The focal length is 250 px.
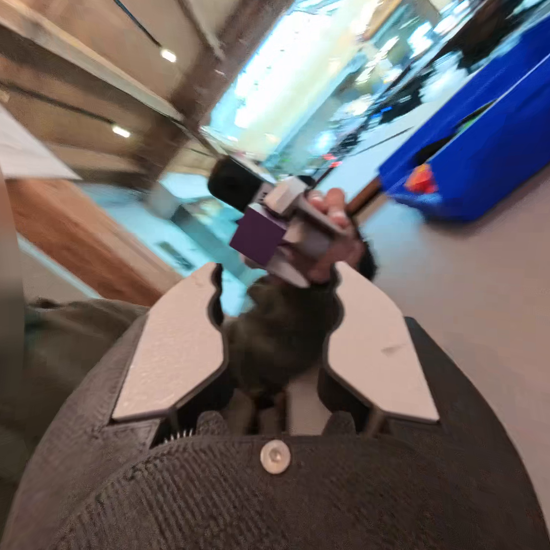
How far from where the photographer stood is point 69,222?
0.770 metres

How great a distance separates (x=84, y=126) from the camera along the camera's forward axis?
139.66 inches

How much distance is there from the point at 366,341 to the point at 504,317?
204 mm

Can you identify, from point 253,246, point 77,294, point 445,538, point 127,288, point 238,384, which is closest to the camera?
point 445,538

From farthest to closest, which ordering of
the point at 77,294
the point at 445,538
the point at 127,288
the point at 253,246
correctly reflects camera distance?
the point at 77,294 > the point at 127,288 > the point at 253,246 > the point at 445,538

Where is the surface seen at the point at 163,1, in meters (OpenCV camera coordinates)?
(-1.331, -3.251, 3.104)

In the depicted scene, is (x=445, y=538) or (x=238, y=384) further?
(x=238, y=384)

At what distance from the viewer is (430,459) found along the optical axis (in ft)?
0.172

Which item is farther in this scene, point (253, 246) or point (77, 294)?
point (77, 294)

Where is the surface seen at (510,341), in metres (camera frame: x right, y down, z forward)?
(0.178, 0.051, 0.191)

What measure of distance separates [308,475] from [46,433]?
0.191ft

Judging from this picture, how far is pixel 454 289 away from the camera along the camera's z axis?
0.884 feet

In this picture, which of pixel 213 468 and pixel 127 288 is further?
pixel 127 288

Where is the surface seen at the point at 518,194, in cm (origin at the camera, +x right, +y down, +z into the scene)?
(28.6, -9.3, 30.0)

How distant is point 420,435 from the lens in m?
0.056

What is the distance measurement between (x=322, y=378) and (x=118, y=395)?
0.055 m

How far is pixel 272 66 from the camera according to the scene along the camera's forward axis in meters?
4.902

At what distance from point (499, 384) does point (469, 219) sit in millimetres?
227

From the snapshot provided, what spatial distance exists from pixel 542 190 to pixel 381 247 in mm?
222

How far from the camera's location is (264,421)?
1.133 feet

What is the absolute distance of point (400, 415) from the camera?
6.1 cm

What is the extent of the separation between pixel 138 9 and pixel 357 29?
3.596m

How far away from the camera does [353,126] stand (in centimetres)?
489.3
